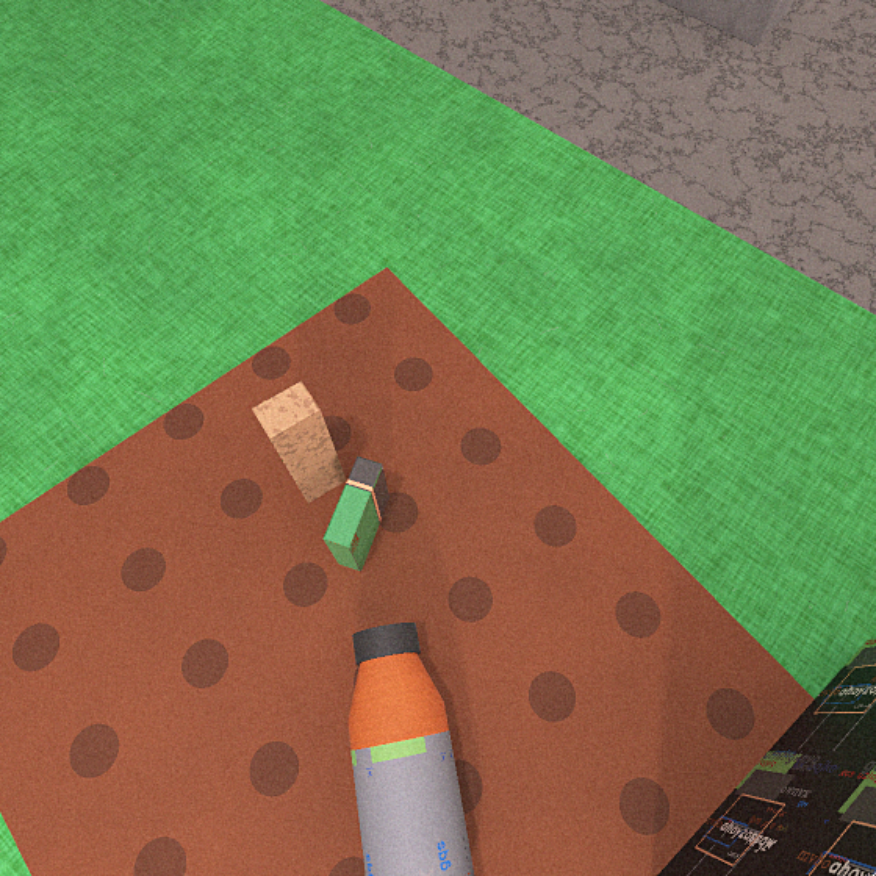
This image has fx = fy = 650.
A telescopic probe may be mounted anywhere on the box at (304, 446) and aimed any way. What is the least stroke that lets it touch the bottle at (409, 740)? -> 77 mm
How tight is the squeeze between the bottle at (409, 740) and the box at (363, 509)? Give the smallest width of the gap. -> 34 mm
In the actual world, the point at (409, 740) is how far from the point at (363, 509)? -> 99 mm
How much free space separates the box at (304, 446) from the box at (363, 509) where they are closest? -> 13 mm
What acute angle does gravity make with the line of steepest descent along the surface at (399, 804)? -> 82 deg
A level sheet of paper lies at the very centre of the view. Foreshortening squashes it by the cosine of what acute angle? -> 24 deg
